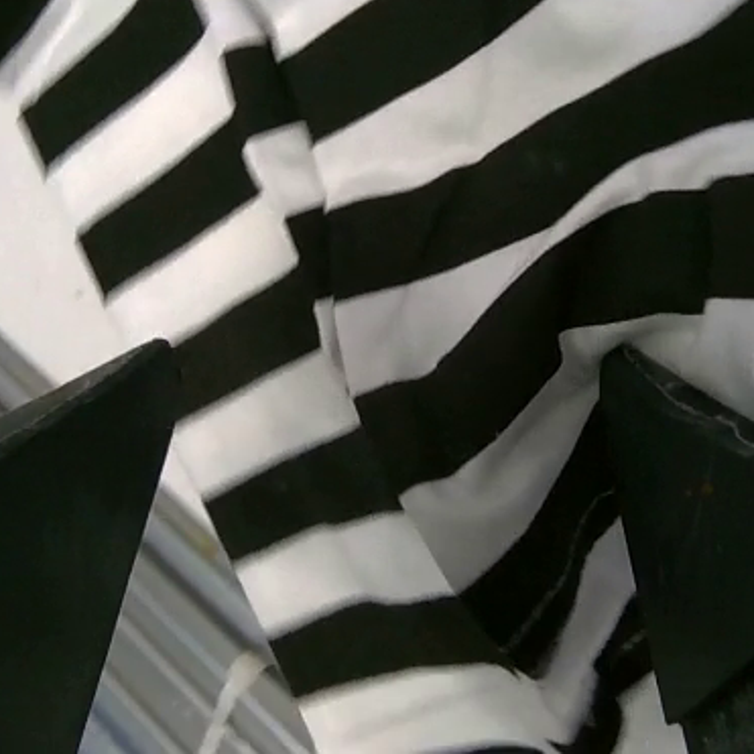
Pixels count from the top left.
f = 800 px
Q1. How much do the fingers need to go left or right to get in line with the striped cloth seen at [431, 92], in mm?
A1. 8 mm right

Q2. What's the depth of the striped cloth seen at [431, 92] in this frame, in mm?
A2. 152 mm

